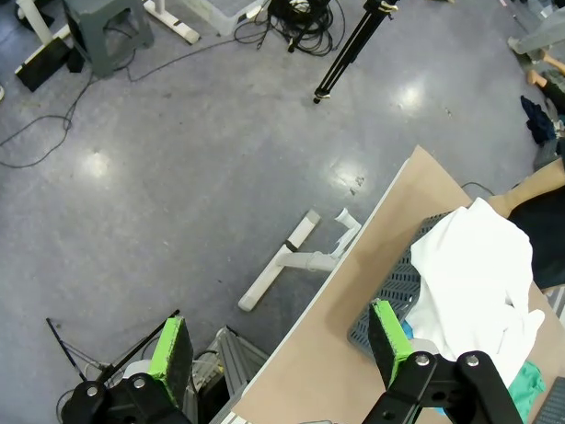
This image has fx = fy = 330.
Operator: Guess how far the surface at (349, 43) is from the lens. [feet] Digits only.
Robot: 3.8
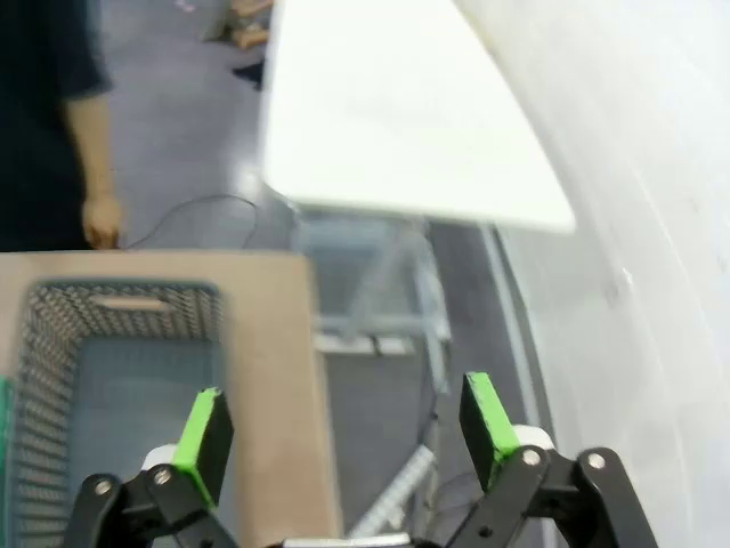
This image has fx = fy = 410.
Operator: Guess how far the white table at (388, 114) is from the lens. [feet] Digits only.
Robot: 2.5
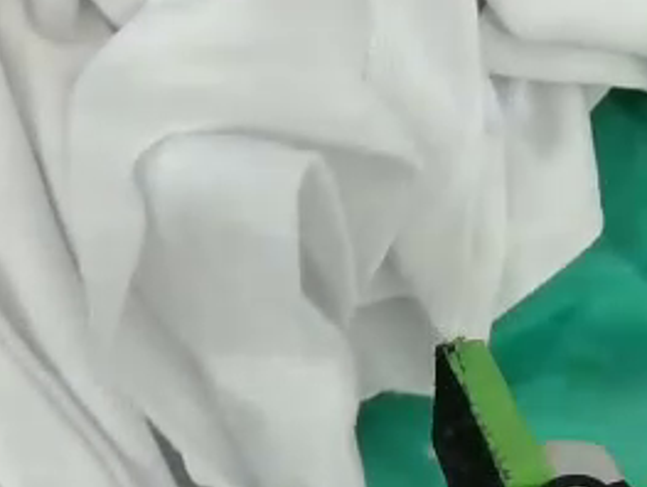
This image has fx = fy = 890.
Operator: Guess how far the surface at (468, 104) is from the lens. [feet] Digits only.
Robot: 0.5
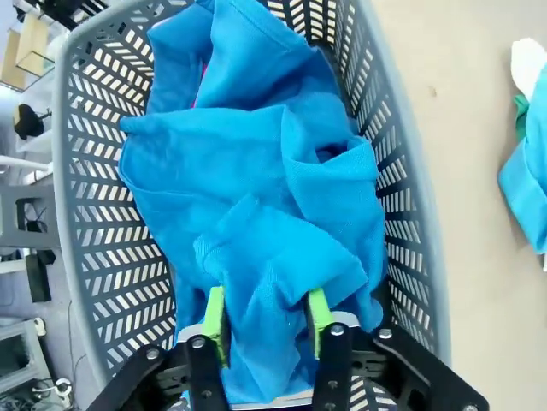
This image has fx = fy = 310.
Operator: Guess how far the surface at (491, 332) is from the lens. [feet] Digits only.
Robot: 0.8
